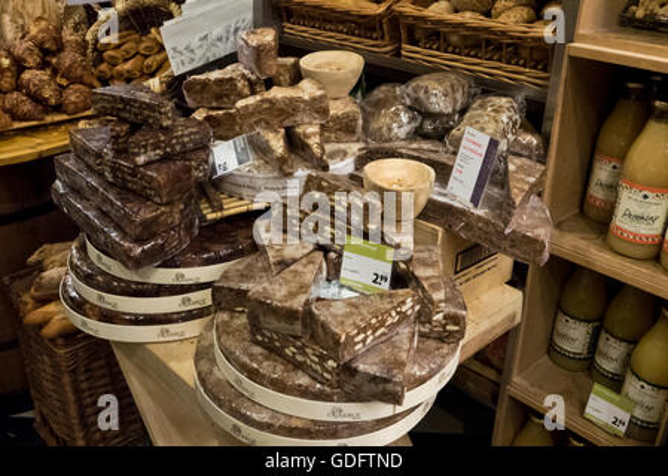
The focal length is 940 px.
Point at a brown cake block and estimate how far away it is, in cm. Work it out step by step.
Position in the image: (360, 322)
Edges: (311, 336), (418, 302)
Size in the image = sqrt((418 - 311)**2 + (336 - 302)**2) = 112 px
Actual size ~ 16.9 cm
Depth = focal length * actual size / size in the image = 940 * 16.9 / 112 = 141.8 cm
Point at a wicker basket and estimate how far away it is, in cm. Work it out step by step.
Position in the image: (73, 384)
Edges: (5, 278), (115, 445)
Size in the image = sqrt((115 - 5)**2 + (445 - 278)**2) = 200 px
Actual size ~ 46.3 cm
Depth = focal length * actual size / size in the image = 940 * 46.3 / 200 = 217.6 cm
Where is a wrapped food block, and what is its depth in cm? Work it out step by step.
Position in the image: (118, 235)
Edges: (54, 201), (176, 253)
Size in the image = sqrt((176 - 54)**2 + (253 - 201)**2) = 133 px
Actual size ~ 22.9 cm
Depth = focal length * actual size / size in the image = 940 * 22.9 / 133 = 161.8 cm
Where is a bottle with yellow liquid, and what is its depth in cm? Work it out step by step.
Position in the image: (615, 150)
Edges: (592, 219), (637, 84)
Size in the image = sqrt((637 - 592)**2 + (219 - 84)**2) = 142 px
Actual size ~ 27.6 cm
Depth = focal length * actual size / size in the image = 940 * 27.6 / 142 = 182.7 cm
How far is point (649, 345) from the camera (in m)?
1.814
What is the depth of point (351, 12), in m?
2.009
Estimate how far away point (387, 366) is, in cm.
138.0
